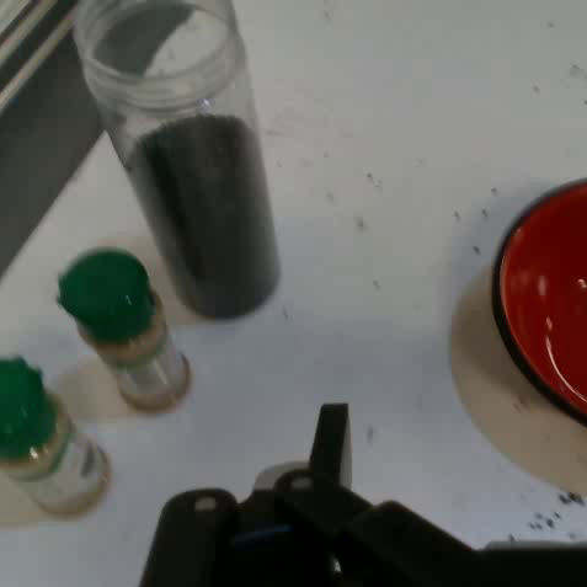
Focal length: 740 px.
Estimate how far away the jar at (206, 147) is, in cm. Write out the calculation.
Actual size ≈ 5.9 cm
Endpoints: (125, 167), (258, 136)
Apparent size = √((258 - 125)² + (167 - 136)²) = 137 px
Distance from the camera = focal length × actual size / apparent size = 740 × 5.9 / 137 = 31.9 cm
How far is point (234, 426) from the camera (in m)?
0.393
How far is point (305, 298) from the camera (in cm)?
43.3
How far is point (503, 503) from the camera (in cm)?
37.4
